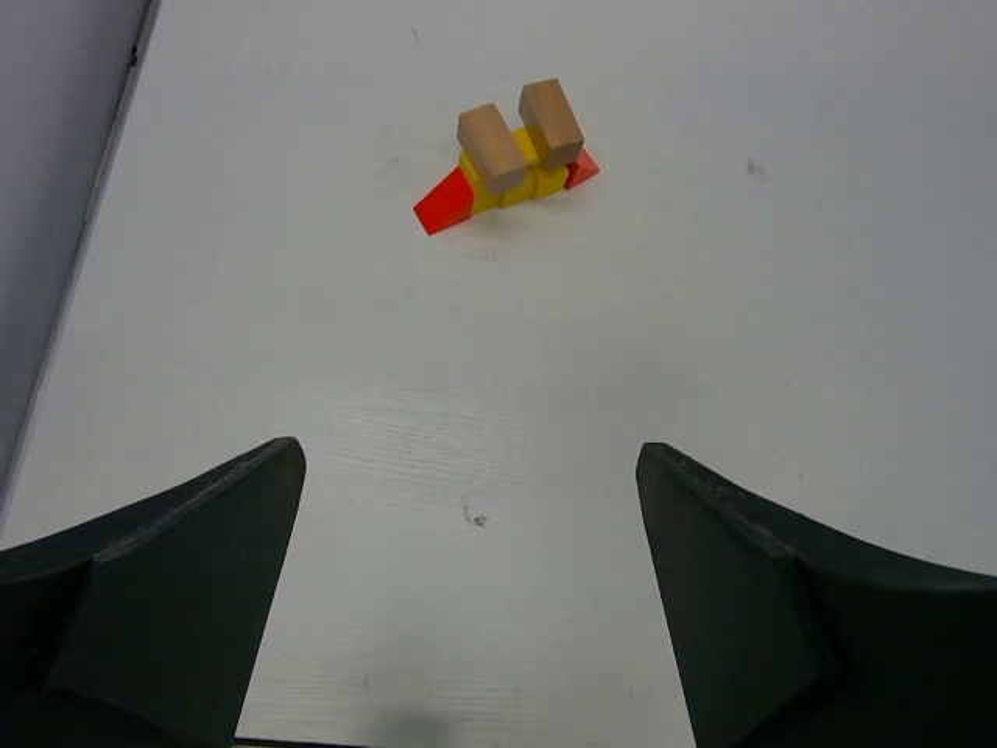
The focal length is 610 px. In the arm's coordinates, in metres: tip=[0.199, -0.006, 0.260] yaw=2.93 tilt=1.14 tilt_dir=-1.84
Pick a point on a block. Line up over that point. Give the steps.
Block: at (546, 109)
Spot straight below the gripper: (431, 508)
Offset right in the picture ~ 0.063 m
Offset up in the picture ~ 0.247 m
Picture right, in the arm's axes = (cos(yaw), sin(yaw)) = (cos(2.93), sin(2.93)) = (-0.978, 0.210)
Picture up, in the arm's axes = (-sin(yaw), cos(yaw)) = (-0.210, -0.978)
Move = offset right * picture right + offset up * picture up = 0.063 * (-0.978, 0.210) + 0.247 * (-0.210, -0.978) = (-0.113, -0.228) m
New position = tip + move = (0.199, -0.006) + (-0.113, -0.228) = (0.086, -0.234) m
Length of the move = sqrt((-0.113)**2 + (-0.228)**2) = 0.254 m
Lined up before moving (within 0.02 m)? 0.254 >= 0.02, so no
